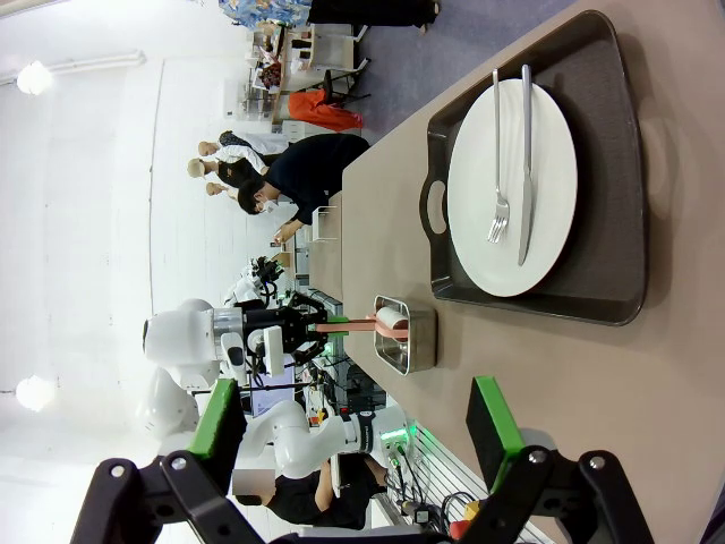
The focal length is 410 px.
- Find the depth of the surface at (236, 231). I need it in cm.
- Around 417 centimetres.
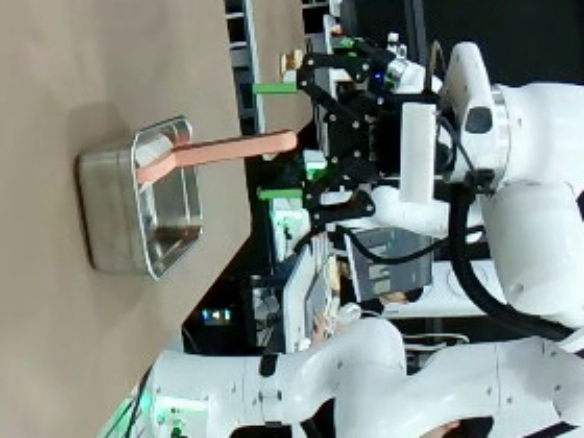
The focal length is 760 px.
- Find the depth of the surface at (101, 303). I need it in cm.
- Around 64 centimetres.
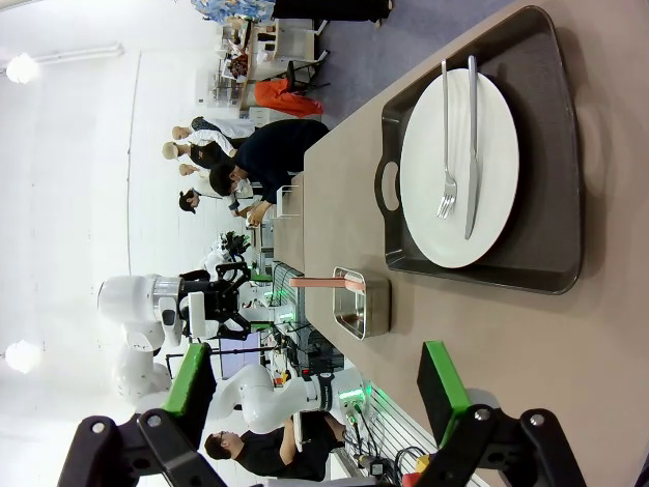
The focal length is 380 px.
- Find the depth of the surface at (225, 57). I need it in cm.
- Around 405 centimetres.
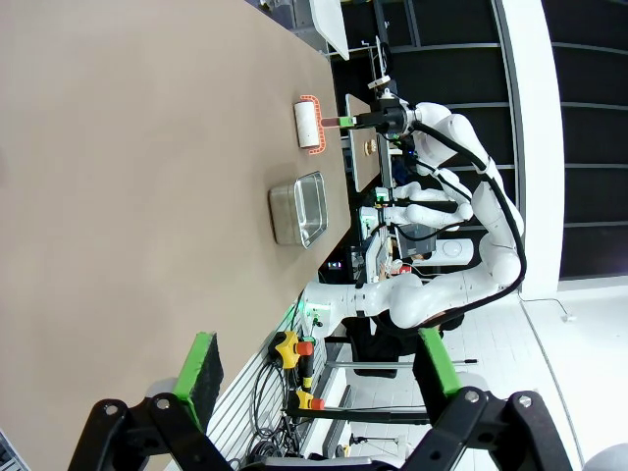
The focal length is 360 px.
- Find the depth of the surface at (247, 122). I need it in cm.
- Around 55 centimetres.
